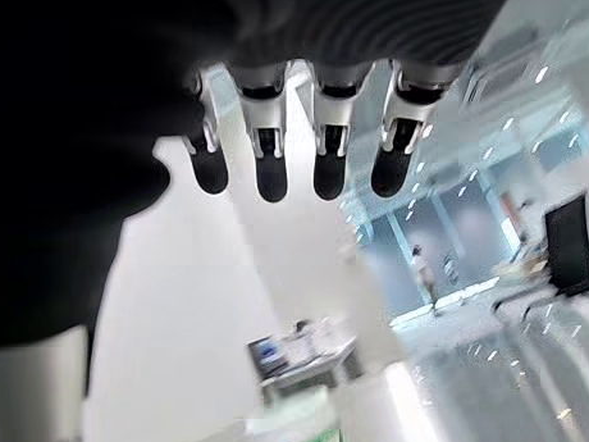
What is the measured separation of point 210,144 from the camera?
0.17 meters

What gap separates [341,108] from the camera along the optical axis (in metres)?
0.15

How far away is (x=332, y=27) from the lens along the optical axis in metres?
0.07

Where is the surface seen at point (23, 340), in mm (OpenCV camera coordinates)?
(-34, 15, 50)

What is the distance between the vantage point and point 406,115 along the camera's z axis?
0.471 feet

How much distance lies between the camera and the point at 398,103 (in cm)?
14.0

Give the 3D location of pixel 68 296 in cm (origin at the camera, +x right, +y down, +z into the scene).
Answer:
(-3.0, 1.0, 5.3)

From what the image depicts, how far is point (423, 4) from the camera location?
0.07 m

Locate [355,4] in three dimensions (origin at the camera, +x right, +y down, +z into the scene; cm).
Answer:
(0.9, -3.4, 6.8)

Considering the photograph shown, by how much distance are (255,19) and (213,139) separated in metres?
0.11

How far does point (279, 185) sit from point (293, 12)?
0.13 m

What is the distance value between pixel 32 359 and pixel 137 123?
0.03 m

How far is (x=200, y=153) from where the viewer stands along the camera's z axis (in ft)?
0.56

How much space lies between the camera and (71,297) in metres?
0.05

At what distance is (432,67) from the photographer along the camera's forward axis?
89mm

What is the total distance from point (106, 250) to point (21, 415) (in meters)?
0.03

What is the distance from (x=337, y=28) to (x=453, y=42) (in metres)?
0.02
